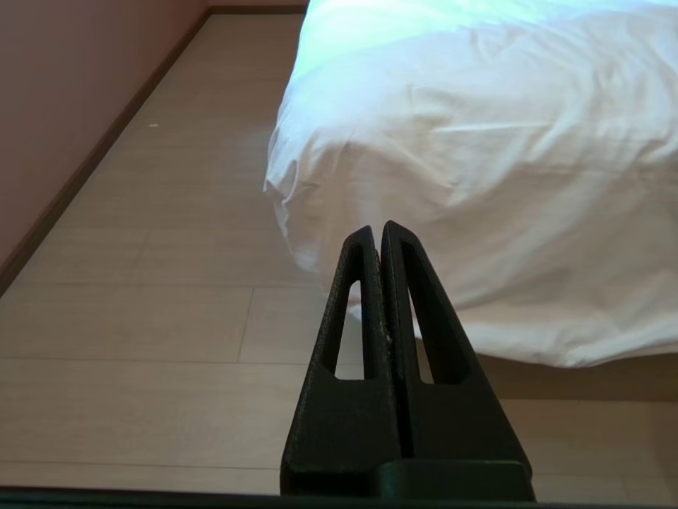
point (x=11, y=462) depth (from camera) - 77.4 centimeters
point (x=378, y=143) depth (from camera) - 43.4 centimeters
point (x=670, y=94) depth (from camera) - 43.5 centimeters
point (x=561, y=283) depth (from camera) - 51.2 centimeters
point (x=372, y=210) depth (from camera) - 46.9 centimeters
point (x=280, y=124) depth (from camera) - 48.2 centimeters
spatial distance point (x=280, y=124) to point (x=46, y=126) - 103.2 centimeters
